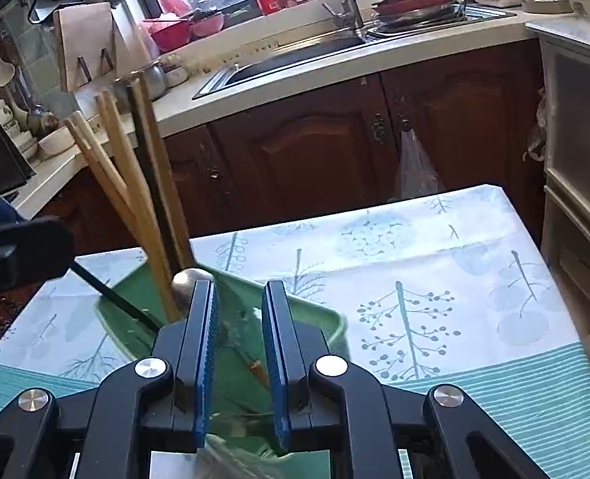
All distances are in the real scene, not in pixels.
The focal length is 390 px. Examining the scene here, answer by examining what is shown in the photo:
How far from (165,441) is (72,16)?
149.1cm

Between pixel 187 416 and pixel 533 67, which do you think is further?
pixel 533 67

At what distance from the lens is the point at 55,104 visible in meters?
1.117

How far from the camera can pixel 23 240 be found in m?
0.113

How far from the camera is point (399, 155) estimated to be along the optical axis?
936 millimetres

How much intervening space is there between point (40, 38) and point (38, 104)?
25.8 cm

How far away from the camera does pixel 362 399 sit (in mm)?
73

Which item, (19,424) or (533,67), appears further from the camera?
(533,67)

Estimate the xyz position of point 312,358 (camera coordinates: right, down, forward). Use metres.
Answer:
(0.005, 0.028, 0.087)

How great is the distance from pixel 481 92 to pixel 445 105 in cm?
11.0

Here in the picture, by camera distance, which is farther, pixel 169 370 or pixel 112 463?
pixel 169 370

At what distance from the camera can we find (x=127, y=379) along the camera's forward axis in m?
0.071

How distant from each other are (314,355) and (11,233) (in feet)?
0.362

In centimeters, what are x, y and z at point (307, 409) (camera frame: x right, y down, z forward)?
(0.4, 3.5, 7.4)

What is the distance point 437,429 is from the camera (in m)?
0.064

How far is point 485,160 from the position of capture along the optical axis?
0.943 meters

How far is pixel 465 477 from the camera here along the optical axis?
0.169 feet
